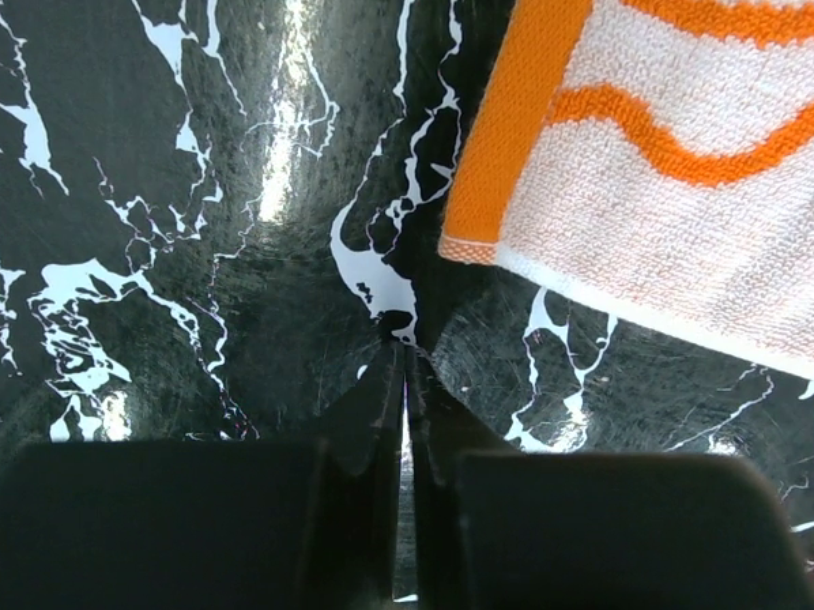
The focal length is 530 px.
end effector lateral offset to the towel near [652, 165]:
0.05 meters right.
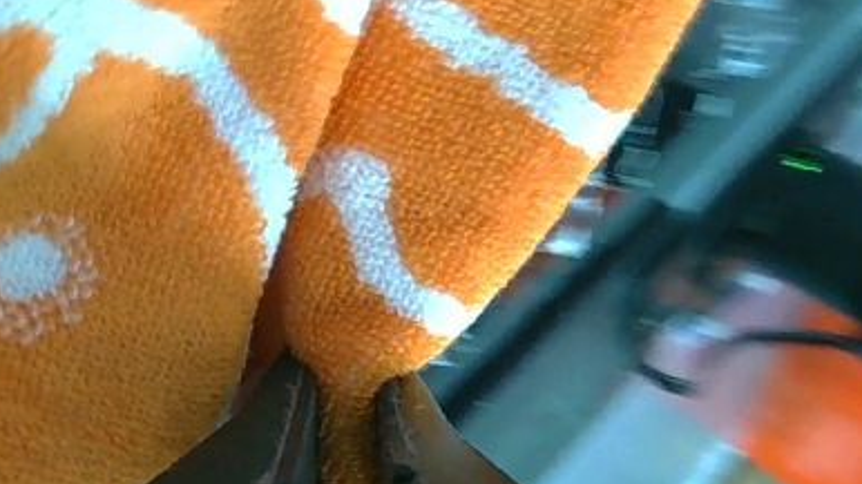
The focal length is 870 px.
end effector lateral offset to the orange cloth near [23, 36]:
0.04 meters left.
